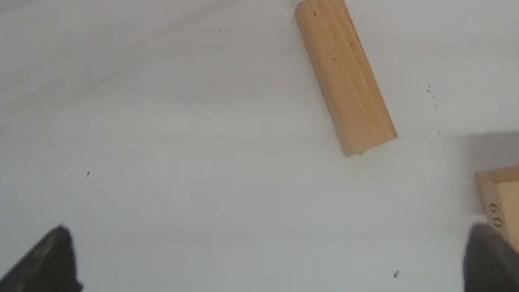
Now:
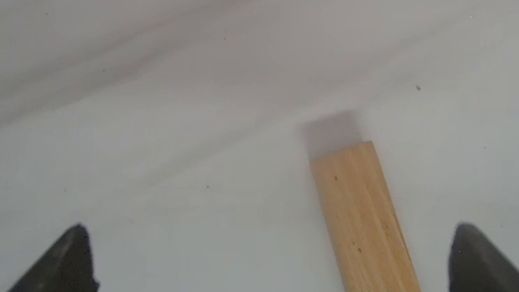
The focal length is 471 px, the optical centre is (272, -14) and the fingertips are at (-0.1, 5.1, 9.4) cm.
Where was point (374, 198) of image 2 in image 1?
[342, 25]
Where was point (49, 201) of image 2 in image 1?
[98, 41]
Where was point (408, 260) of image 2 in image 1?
[368, 66]
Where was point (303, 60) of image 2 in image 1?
out of view
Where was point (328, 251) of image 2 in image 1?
[310, 72]
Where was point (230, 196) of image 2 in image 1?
[236, 36]
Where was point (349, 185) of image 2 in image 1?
[324, 19]
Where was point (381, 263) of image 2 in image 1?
[348, 66]
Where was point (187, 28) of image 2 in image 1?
out of view
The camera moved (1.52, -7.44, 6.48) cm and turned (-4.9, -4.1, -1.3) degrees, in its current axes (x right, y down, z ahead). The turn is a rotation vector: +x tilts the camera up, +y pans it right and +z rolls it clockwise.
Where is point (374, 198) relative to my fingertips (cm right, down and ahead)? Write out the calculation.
Same point in image 1: (342, 25)
Lens distortion: small
Corrected for the turn = (342, 25) rotated by (4.9, 4.1, 1.3) degrees = (376, -13)
Parallax in y = -13 - 198 = -211 px
Pixels from centre = -13 - (-14) = 1 px
Depth = (focal length * move down - pixels from centre * move ahead) / parallax = (471 * (-7.44) - 1 * 6.48) / (-211) = (-3504.24 - 6.48) / (-211) = -3510.72 / (-211) = 16.6 cm
Right of the camera: about 3.6 cm
Down from the camera: about 7.0 cm
Offset = (right, down, depth) - fingertips = (3.6, 7.0, 16.6) - (-0.1, 5.1, 9.4) = (3.7, 1.9, 7.2) cm
Between the fingers? no
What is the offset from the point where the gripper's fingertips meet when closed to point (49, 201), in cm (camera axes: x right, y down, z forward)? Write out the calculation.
Same point in image 1: (98, 41)
Lens distortion: small
Corrected for the turn = (98, 41) rotated by (4.9, 4.1, 1.3) degrees = (136, -4)
Parallax in y = -4 - 201 = -205 px
Pixels from centre = -4 - (-14) = 10 px
Depth = (focal length * move down - pixels from centre * move ahead) / parallax = (471 * (-7.44) - 10 * 6.48) / (-205) = (-3504.24 - 64.8) / (-205) = -3569.04 / (-205) = 17.4 cm
Right of the camera: about -8.3 cm
Down from the camera: about 7.5 cm
Offset = (right, down, depth) - fingertips = (-8.3, 7.5, 17.4) - (-0.1, 5.1, 9.4) = (-8.2, 2.4, 8.0) cm
Between the fingers? no
